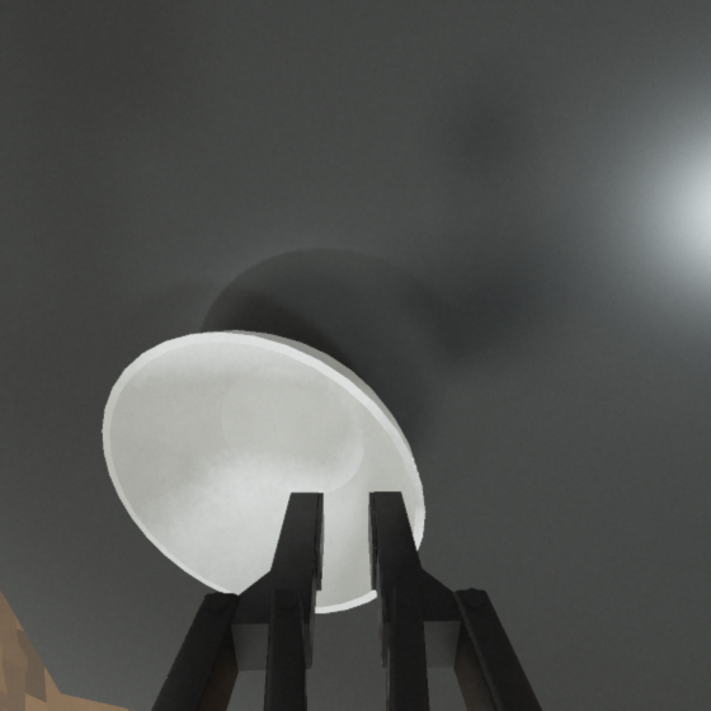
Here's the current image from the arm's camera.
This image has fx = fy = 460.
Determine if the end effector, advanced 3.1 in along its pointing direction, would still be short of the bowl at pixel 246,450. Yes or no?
No.

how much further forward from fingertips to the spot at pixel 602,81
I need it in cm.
3.5

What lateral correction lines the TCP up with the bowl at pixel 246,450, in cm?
left 4.3

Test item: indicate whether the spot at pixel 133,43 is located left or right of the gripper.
left

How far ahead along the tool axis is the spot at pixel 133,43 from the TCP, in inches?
2.8

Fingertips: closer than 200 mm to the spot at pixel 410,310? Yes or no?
Yes.

